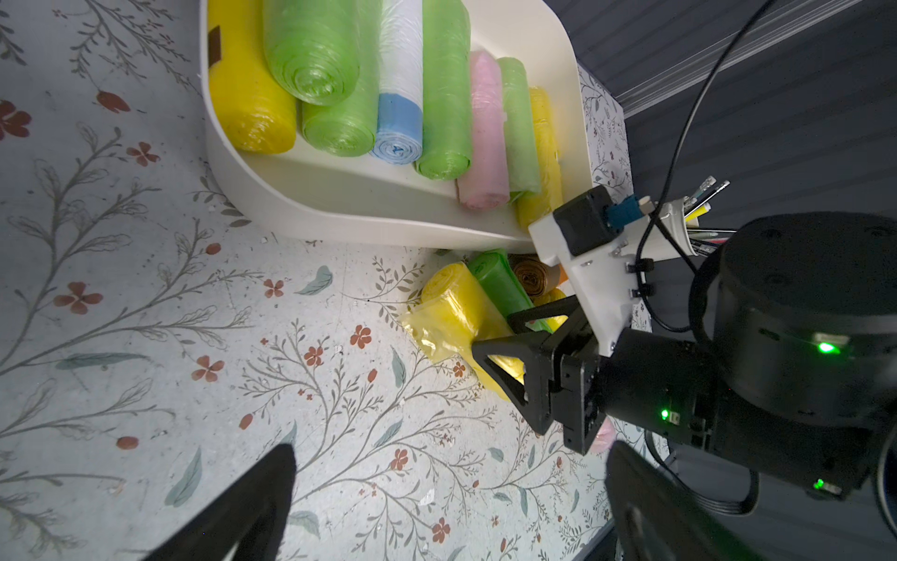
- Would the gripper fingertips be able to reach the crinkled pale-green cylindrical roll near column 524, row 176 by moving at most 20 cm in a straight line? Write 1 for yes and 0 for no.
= 0
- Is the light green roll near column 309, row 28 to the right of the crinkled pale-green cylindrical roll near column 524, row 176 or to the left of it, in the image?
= left
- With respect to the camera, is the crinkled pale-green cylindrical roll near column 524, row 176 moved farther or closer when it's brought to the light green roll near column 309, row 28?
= closer
